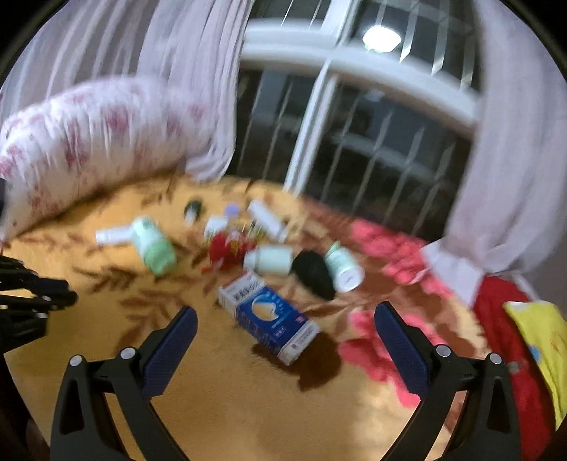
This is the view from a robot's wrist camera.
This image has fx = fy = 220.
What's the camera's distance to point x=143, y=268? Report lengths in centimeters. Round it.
I'd say 26 cm.

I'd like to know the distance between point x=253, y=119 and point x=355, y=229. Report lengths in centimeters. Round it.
Close to 51 cm.

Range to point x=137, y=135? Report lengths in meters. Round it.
It's roughly 0.35 m from the lens.

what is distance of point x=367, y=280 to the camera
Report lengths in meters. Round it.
Close to 0.39 m.

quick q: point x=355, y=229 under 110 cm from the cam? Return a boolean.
True

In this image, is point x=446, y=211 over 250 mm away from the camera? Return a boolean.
True

